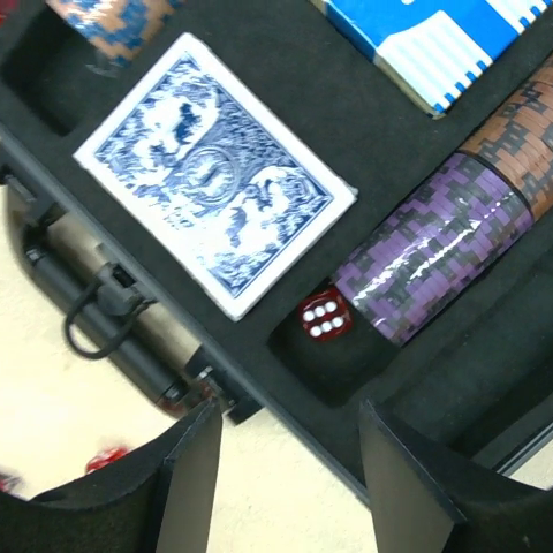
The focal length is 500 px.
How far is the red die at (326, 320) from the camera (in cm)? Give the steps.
Actual size ~ 1.9 cm
Opposite edges: (316, 295), (334, 338)
Size in the image = sqrt((334 - 316)**2 + (338 - 295)**2) = 47 px
Distance = focal length * actual size / size in the image = 500 * 1.9 / 47 = 20.2 cm
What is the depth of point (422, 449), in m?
0.10
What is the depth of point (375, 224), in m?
0.19
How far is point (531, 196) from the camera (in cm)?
17.2
